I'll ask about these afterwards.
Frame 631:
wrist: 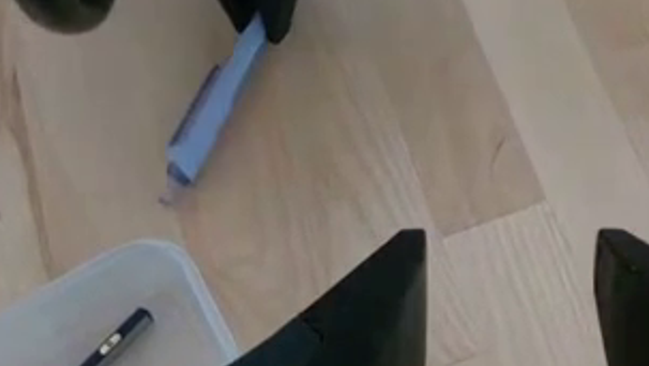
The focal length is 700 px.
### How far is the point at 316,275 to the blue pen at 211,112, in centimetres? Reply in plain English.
Roughly 7.5 centimetres.

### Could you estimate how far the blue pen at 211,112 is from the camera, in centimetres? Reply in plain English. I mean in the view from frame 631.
Estimated at 27.9 centimetres.

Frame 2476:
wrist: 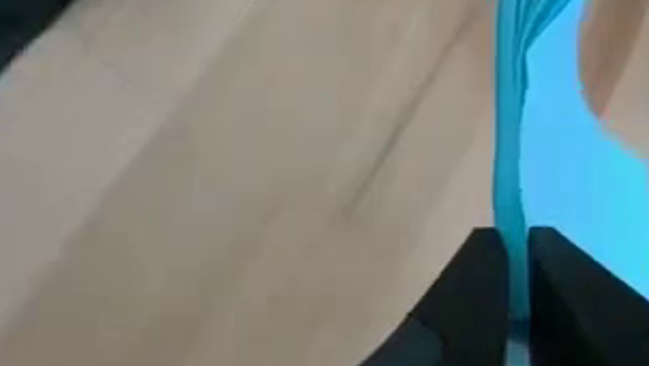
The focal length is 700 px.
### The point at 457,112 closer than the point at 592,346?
No.

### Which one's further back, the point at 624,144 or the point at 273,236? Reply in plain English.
The point at 624,144 is the more distant one.

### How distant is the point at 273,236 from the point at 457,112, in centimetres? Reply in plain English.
~8.3 centimetres

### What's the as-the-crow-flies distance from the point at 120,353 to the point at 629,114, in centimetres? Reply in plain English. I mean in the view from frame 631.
They're about 22.2 centimetres apart.

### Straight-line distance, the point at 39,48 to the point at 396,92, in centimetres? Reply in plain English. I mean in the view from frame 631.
I get 14.6 centimetres.

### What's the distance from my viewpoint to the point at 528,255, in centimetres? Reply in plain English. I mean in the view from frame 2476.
Maybe 9.3 centimetres.

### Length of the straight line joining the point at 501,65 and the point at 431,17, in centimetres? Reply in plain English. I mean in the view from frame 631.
It's about 3.8 centimetres.

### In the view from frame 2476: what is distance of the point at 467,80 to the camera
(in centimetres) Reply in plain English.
It's roughly 26.1 centimetres from the lens.

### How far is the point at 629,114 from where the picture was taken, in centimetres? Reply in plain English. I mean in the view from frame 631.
28.7 centimetres from the camera.

